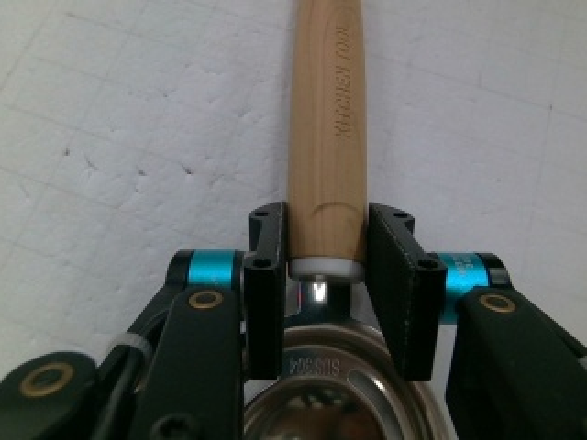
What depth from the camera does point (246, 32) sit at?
137 mm

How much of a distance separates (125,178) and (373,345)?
0.088 meters

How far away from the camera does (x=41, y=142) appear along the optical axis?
0.126m

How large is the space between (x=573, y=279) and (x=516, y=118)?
5.3 cm

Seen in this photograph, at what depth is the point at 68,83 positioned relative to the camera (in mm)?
131

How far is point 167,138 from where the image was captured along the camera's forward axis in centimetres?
12.6

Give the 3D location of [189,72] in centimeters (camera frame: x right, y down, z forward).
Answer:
(-3.5, -5.0, 13.3)

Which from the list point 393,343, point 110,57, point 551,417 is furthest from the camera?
point 110,57

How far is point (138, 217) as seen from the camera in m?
0.119

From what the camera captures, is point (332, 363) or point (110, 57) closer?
point (332, 363)

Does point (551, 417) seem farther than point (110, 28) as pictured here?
No

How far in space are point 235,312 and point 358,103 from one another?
0.207 feet

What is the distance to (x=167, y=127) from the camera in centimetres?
12.7

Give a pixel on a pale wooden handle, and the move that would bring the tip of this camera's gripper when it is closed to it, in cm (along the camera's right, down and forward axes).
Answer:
(327, 118), offset (-0.1, -3.2, -1.9)

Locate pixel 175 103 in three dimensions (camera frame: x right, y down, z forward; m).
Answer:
(-0.039, -0.038, 0.130)

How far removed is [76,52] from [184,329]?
0.393ft

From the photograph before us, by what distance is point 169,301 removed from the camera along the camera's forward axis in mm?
73

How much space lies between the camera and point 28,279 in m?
0.114
